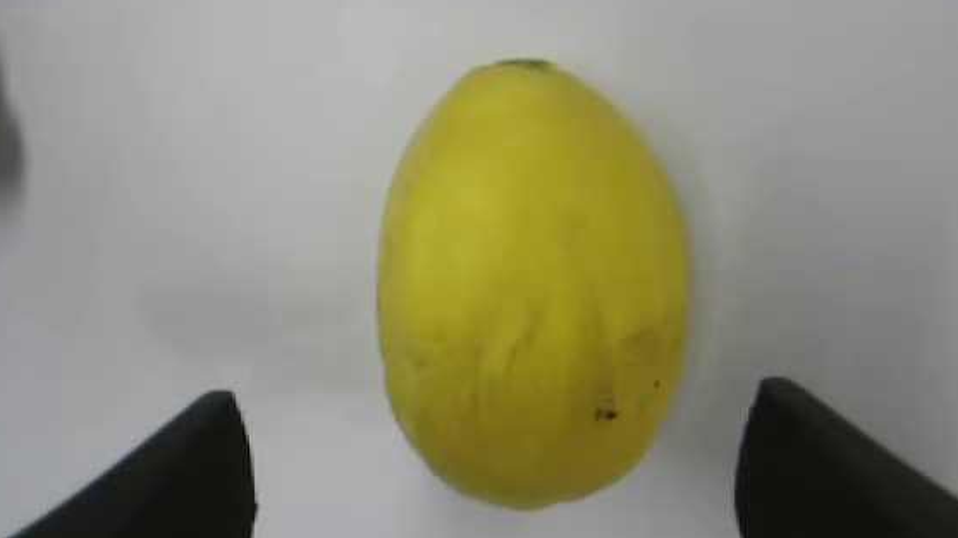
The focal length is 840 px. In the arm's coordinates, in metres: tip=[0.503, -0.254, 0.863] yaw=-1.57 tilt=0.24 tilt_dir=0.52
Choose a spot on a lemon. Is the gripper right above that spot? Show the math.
Lemon: pixel (532, 286)
Going straight down, the gripper lands at: (501, 444)
Error right in the image: about 0.004 m
Error up in the image: about 0.024 m
Image right, in the arm's axes = (cos(yaw), sin(yaw)) = (cos(-1.57), sin(-1.57)) = (0.001, -1.000)
Image up, in the arm's axes = (-sin(yaw), cos(yaw)) = (1.000, 0.001)
Move = error right * image right + error up * image up = 0.004 * (0.001, -1.000) + 0.024 * (1.000, 0.001) = (0.024, -0.004) m
New position = tip + move = (0.503, -0.254) + (0.024, -0.004) = (0.527, -0.258) m
Distance to move = sqrt(0.024^2 + (-0.004)^2) = 0.024 m
Lined up (within 0.02 m)? 0.024 >= 0.02, so no
